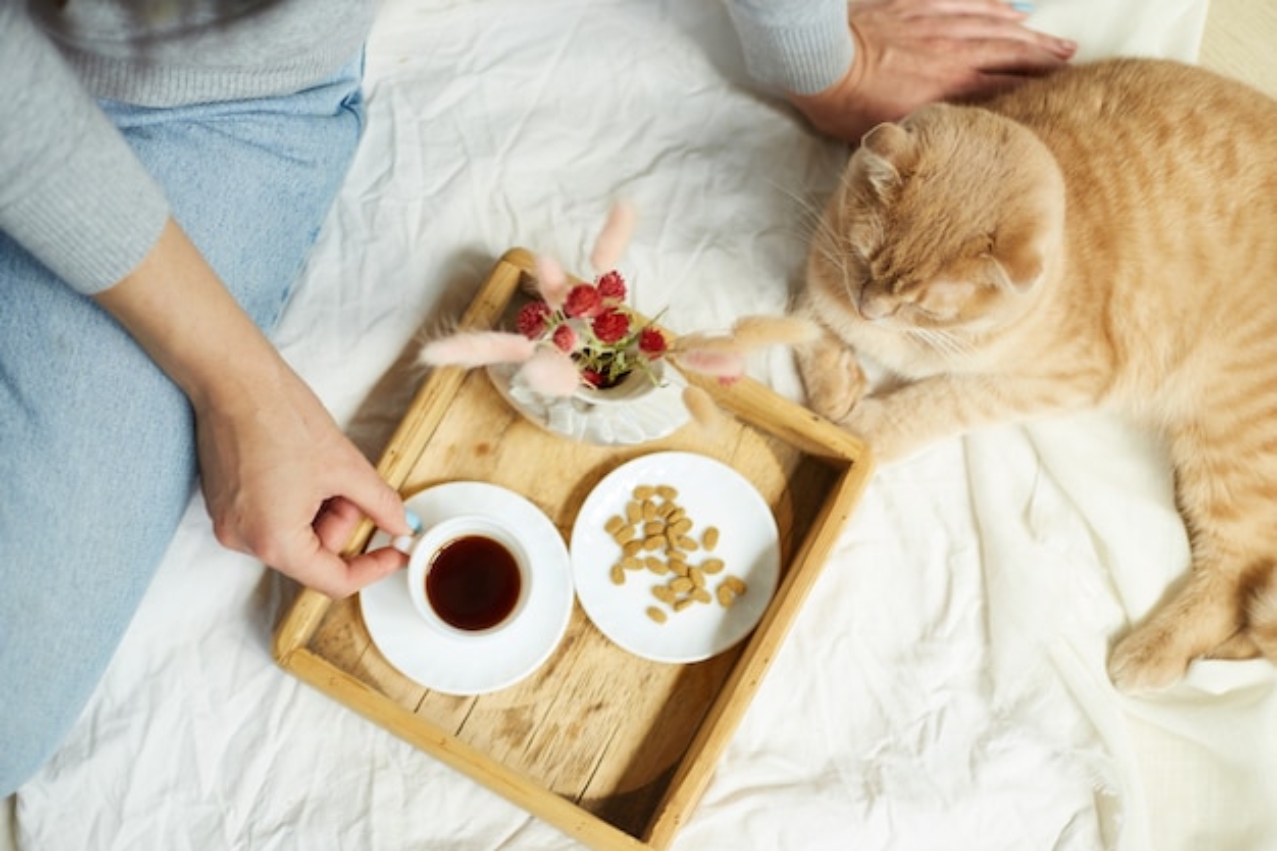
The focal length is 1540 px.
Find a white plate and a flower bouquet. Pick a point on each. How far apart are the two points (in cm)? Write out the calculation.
White plate: at (480, 649), depth ≈ 104.0 cm
Flower bouquet: at (604, 343), depth ≈ 93.5 cm
Gap across the image ≈ 21.8 cm
Depth gap = 104.0 - 93.5 = 10.5 cm
Distance = sqrt(gap across the image^2 + depth gap^2) = sqrt(21.8^2 + 10.5^2) = 24.2 cm
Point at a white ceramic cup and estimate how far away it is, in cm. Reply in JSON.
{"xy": [468, 576], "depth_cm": 103.9}
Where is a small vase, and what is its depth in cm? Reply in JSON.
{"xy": [602, 407], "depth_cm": 99.2}
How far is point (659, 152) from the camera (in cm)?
121.2
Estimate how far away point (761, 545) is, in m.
1.088
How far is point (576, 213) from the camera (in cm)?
118.9
